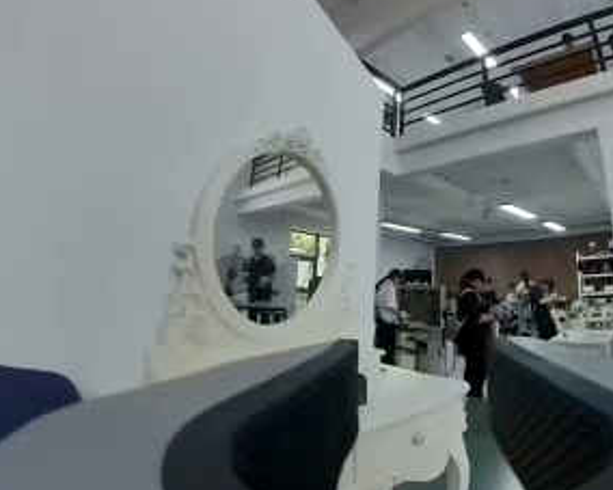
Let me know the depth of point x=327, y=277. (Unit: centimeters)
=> Roughly 123.0 centimeters from the viewpoint.
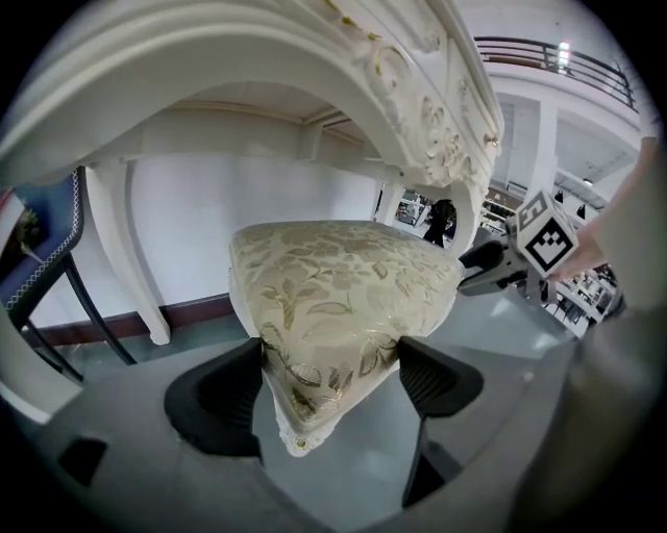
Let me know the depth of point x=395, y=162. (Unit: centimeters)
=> Roughly 12.2 centimeters from the viewpoint.
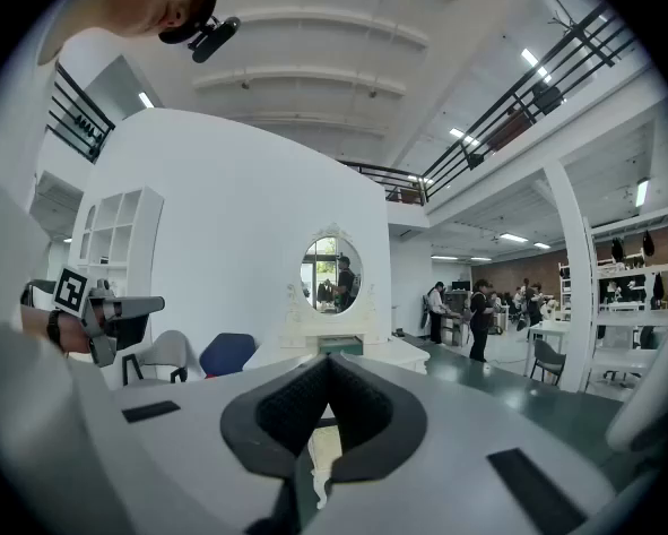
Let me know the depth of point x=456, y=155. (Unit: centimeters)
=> Roughly 258.9 centimeters from the viewpoint.
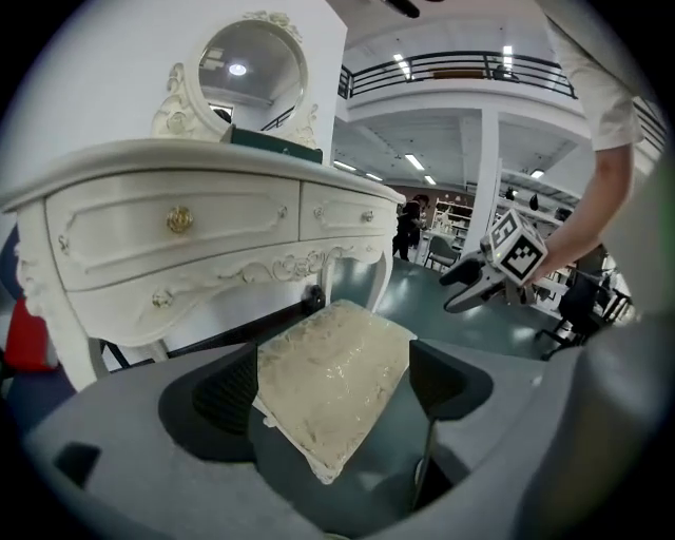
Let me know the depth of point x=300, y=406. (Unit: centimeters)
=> Roughly 18.8 centimeters from the viewpoint.
